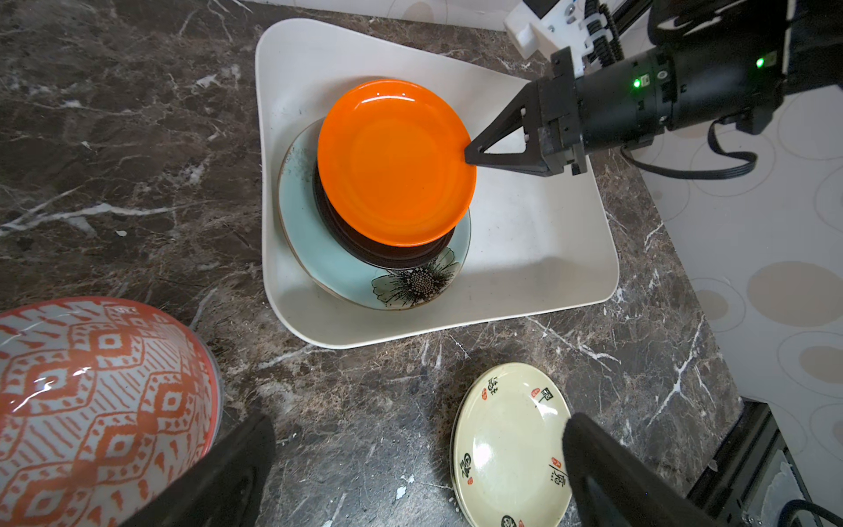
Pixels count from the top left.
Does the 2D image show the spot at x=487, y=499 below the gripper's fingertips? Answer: Yes.
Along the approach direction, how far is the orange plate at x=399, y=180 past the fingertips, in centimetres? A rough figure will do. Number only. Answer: 23
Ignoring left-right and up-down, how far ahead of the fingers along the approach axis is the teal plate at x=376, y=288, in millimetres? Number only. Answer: 178
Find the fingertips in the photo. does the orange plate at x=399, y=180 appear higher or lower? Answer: Higher.
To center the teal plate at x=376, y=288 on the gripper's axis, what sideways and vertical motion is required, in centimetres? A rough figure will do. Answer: 4 to the left; 6 down
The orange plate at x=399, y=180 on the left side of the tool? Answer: Yes.
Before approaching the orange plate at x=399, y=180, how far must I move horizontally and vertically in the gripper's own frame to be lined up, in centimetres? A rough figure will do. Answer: 1 to the left; 3 up
